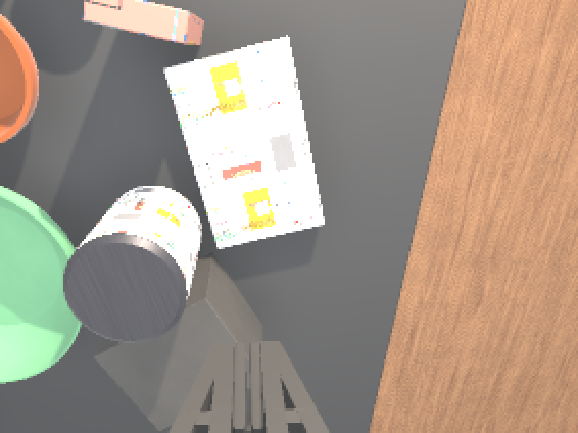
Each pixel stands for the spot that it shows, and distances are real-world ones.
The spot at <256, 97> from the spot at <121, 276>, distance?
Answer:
roughly 6 inches
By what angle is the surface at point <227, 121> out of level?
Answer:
roughly 0°
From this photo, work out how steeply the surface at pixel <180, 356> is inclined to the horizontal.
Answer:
roughly 0°
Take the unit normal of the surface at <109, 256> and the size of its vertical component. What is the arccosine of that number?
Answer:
roughly 1°
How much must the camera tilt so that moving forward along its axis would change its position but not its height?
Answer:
roughly 70°
